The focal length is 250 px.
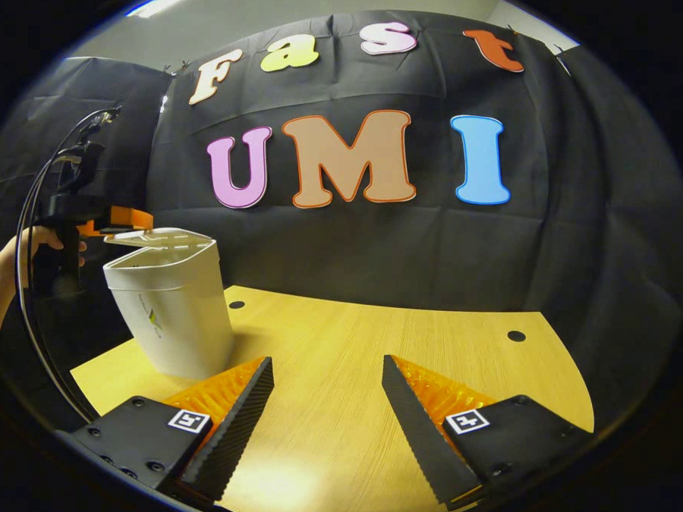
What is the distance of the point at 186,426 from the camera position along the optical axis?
0.175 ft

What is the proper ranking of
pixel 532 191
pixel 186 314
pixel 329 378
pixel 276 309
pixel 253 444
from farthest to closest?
1. pixel 276 309
2. pixel 532 191
3. pixel 329 378
4. pixel 186 314
5. pixel 253 444

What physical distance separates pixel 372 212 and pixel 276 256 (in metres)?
0.353

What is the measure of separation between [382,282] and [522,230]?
1.469 ft

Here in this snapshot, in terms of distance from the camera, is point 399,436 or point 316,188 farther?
point 316,188

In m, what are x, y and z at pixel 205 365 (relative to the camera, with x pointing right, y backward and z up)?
(-0.258, -0.379, -0.234)

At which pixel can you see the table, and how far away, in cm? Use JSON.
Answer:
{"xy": [376, 334], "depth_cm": 58.1}

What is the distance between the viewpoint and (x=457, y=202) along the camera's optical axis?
59.3 centimetres

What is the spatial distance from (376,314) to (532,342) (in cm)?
45.7

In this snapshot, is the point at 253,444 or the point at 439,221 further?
the point at 439,221

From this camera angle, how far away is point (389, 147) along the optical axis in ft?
1.960

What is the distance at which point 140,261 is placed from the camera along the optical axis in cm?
40.5

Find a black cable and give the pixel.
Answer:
[28, 226]

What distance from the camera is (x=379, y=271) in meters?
0.717

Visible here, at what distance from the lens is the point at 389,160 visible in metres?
0.609

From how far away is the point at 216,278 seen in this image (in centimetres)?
45.5

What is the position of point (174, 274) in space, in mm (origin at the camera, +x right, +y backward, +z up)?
(-254, -321, -28)

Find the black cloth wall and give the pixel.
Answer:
(567, 226)

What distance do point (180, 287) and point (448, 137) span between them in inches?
27.69

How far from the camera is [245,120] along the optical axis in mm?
678
